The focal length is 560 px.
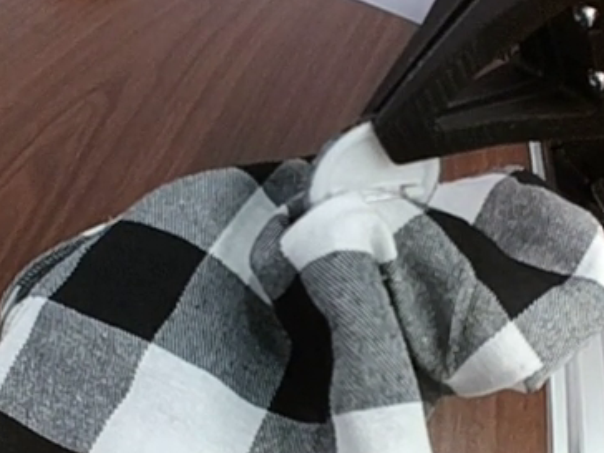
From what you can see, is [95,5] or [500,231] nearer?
[500,231]

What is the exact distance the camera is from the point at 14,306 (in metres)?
0.167

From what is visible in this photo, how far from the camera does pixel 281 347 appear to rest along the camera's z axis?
171 millimetres

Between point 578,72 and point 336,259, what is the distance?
84 millimetres

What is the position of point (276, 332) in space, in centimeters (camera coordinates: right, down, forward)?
(-0.8, 3.3, 17.3)

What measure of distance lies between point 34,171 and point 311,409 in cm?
18.7

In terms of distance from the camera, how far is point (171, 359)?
15.7 centimetres

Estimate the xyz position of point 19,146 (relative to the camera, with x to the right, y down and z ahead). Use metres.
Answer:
(-0.147, -0.043, 0.264)

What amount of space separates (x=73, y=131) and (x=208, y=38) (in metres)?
0.135

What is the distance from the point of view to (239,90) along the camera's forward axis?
0.342 meters

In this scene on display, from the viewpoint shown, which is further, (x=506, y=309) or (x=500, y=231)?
(x=500, y=231)

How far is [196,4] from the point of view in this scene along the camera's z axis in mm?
406

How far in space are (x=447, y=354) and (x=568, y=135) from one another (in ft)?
0.232

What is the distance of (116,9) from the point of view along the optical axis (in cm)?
37.5

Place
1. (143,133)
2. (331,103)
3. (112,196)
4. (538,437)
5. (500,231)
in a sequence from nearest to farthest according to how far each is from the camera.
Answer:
(500,231) < (538,437) < (112,196) < (143,133) < (331,103)

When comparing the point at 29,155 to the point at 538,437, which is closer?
the point at 538,437

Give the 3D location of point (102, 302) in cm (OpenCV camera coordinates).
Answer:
(-6.2, 2.3, 16.5)

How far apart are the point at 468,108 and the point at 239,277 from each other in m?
0.089

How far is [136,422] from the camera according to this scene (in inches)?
5.63

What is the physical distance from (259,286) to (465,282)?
70 millimetres

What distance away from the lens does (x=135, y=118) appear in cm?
30.0

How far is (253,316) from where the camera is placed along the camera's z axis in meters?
0.174

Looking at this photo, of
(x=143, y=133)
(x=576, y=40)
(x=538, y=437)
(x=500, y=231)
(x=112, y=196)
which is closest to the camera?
(x=576, y=40)
